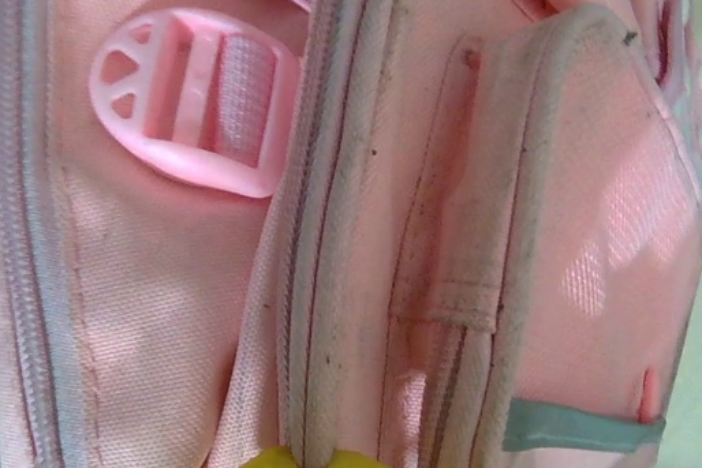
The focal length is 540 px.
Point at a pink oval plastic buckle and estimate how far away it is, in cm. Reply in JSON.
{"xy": [191, 88], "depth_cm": 11.6}
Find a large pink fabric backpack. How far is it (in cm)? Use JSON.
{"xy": [159, 190], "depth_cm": 12.1}
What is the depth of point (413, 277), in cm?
11.8
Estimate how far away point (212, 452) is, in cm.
11.5
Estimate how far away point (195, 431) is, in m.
0.116
